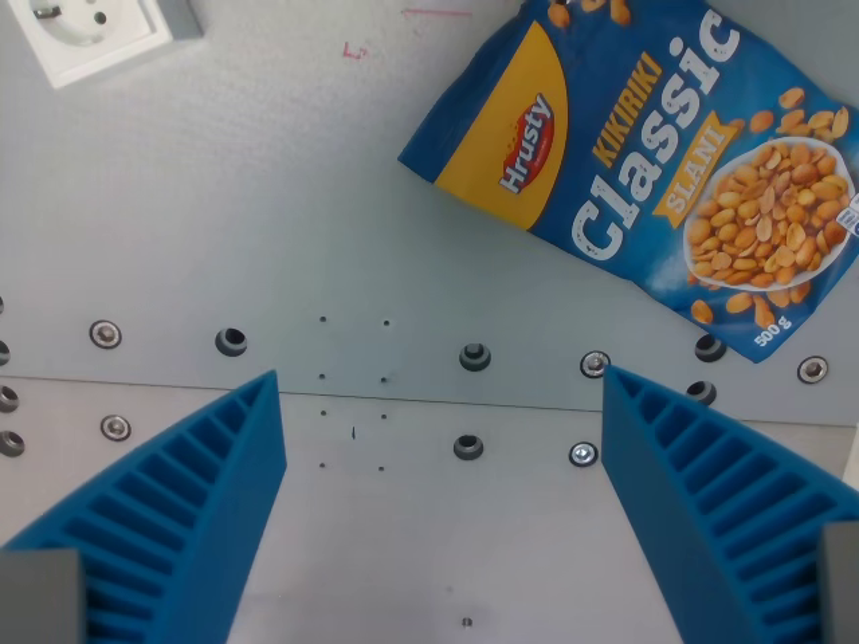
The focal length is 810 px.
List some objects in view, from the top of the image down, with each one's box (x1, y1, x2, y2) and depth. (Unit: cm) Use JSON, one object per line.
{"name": "blue peanut bag", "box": [400, 0, 859, 362], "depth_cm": 38.5}
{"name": "white power socket", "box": [8, 0, 200, 87], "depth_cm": 36.3}

